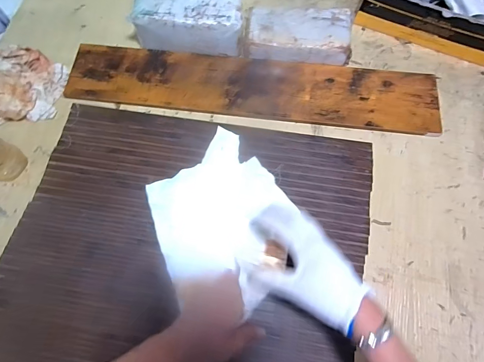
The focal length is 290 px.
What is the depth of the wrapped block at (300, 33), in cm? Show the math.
Endpoints: (248, 30), (351, 37)
Actual span ≈ 21.6 cm
Span in the image = √((351 - 248)² + (37 - 30)²) = 103 px
Distance = focal length × actual span / span in the image = 290 × 21.6 / 103 = 60.8 cm
